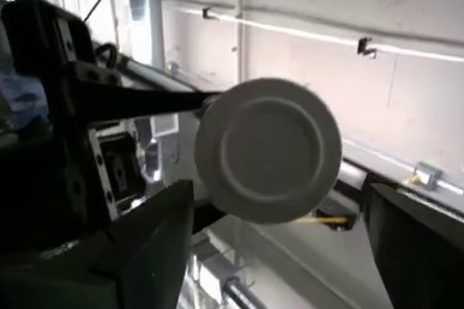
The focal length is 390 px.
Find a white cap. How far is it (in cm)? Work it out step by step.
Position in the image: (266, 150)
Edges: (196, 151), (341, 151)
Span in pixels = 341 - 196 = 145 px
Actual span: about 4.3 cm
Distance = focal length * actual span / span in pixels = 390 * 4.3 / 145 = 11.6 cm
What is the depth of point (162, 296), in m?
0.08
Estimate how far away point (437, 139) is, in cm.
199.9
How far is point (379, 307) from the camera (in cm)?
252.6
